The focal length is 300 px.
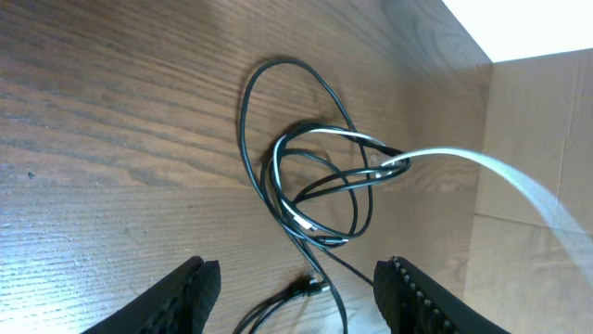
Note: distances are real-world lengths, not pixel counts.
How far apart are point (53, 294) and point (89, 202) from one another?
0.198 feet

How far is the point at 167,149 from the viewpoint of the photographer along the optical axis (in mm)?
230

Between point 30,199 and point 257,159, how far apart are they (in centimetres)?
16.7

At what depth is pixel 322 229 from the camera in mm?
328

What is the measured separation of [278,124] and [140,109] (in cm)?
13.0

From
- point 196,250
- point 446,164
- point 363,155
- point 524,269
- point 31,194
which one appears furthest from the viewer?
point 524,269

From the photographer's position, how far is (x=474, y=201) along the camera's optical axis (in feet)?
2.669

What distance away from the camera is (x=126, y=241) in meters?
0.216

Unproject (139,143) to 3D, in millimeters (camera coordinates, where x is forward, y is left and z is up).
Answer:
(216, 115, 17)

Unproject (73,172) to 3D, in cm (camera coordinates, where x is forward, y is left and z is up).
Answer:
(19.0, 14.3, -0.3)

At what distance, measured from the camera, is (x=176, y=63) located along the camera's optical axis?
0.228 meters

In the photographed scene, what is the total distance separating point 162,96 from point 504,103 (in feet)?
2.786

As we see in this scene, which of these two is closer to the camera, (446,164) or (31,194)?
(31,194)

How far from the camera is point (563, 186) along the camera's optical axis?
2.244 feet

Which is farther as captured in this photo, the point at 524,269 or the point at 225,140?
the point at 524,269

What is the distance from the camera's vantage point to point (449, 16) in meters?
0.579

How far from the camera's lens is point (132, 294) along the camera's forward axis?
0.222 m
